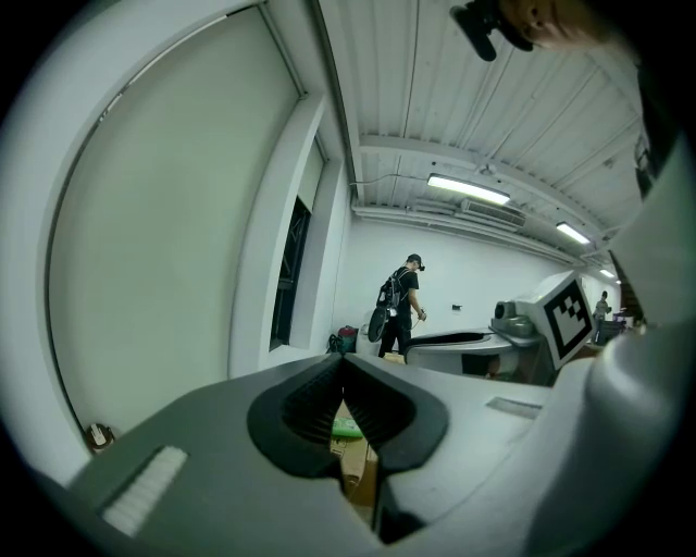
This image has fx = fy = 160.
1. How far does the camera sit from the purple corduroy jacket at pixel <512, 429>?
not in view
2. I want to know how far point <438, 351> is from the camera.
approximately 0.13 metres
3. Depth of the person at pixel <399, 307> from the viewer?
approximately 2.16 metres
